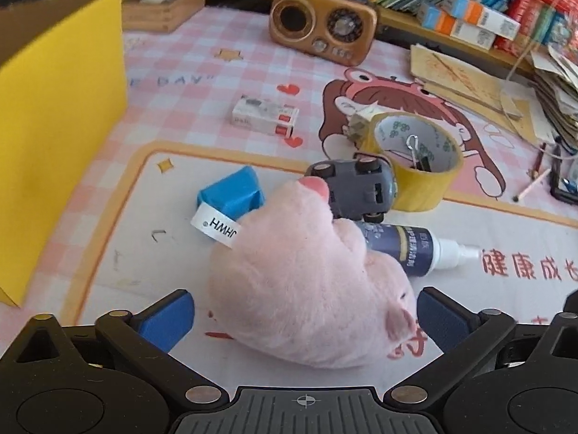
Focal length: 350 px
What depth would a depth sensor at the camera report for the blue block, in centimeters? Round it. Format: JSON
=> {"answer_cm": 22}
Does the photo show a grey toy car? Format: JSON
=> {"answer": true}
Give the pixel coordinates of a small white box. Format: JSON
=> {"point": [265, 116]}
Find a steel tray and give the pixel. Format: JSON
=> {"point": null}
